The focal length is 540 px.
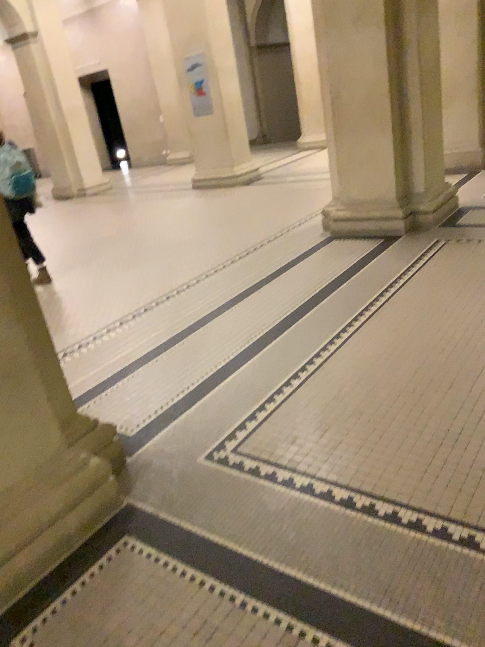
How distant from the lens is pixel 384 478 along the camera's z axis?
6.47ft

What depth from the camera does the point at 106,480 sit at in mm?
2061

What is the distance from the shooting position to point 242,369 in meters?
2.99

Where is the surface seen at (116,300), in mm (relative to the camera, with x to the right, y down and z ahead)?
(-1055, -132, 4535)

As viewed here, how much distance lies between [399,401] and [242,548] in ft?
3.34

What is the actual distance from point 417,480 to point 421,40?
147 inches

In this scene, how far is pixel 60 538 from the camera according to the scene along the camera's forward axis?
6.03 feet

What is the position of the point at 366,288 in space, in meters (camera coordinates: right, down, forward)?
(0.87, -0.20, 3.76)

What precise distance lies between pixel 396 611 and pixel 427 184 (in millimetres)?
4066

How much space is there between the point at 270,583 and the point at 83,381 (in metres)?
1.93

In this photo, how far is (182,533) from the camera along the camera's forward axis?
1897mm

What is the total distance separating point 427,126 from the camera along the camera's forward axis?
15.0ft

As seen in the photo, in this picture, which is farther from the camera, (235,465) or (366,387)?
(366,387)

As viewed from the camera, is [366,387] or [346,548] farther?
[366,387]

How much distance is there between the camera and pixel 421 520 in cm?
174

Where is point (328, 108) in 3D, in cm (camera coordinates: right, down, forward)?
(75, -179, 463)

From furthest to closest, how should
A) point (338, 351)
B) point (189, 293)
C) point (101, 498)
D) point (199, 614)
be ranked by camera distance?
point (189, 293)
point (338, 351)
point (101, 498)
point (199, 614)

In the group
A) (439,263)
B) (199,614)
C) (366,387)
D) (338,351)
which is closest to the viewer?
(199,614)

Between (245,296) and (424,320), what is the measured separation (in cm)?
144

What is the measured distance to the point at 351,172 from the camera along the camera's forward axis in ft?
15.7

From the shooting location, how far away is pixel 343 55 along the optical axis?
14.4ft

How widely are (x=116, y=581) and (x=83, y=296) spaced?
11.1 feet

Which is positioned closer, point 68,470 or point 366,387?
point 68,470
